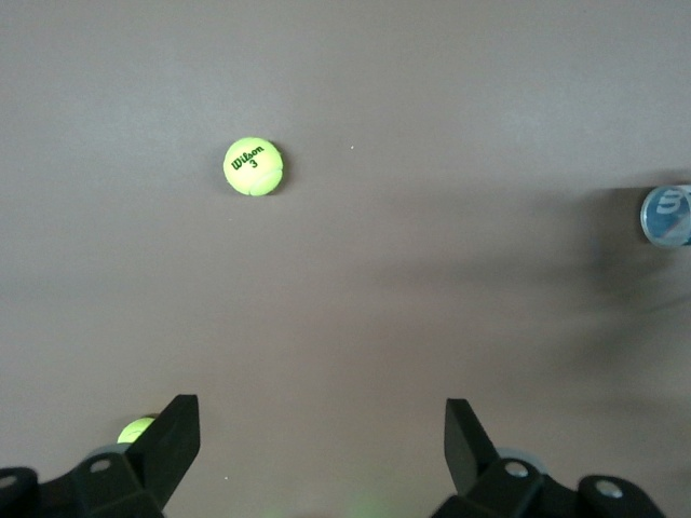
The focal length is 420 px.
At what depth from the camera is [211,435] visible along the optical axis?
2.065ft

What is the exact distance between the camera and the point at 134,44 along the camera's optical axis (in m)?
0.496

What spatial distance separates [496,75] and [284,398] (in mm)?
526

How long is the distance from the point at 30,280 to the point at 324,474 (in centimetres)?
50.7

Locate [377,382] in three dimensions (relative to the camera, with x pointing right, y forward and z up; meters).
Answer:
(0.042, 0.615, -0.175)

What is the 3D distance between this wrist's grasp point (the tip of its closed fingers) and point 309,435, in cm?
51.3

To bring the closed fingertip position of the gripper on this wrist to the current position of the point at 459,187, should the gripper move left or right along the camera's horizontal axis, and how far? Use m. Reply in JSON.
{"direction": "right", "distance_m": 0.156}

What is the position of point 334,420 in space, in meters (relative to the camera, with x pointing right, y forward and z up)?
(-0.022, 0.629, -0.236)

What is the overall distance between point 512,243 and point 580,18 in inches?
11.19

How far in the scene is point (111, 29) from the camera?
491mm

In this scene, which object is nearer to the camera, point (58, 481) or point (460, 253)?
point (58, 481)

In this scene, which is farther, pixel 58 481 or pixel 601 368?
pixel 601 368

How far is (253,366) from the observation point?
603 millimetres

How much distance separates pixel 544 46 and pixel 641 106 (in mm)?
151

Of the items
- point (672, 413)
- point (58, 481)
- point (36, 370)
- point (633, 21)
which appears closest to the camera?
point (58, 481)

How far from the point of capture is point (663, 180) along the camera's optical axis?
55.6 cm

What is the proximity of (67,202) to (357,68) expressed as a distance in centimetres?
41.0

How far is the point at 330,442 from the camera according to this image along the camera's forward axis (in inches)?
25.14

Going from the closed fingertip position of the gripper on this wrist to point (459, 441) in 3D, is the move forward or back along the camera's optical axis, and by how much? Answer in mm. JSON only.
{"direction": "back", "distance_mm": 35}

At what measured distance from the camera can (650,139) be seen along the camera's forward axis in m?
0.542

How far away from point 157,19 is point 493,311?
570mm

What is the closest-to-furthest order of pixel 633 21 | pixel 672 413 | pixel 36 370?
pixel 633 21 → pixel 36 370 → pixel 672 413

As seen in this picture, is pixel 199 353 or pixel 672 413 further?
pixel 672 413

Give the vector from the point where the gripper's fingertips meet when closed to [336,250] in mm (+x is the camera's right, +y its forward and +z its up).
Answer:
(-7, 401, 79)

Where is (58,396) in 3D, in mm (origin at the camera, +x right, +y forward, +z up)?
(-424, 606, -194)

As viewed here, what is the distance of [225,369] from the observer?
0.603m

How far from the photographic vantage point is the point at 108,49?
496 mm
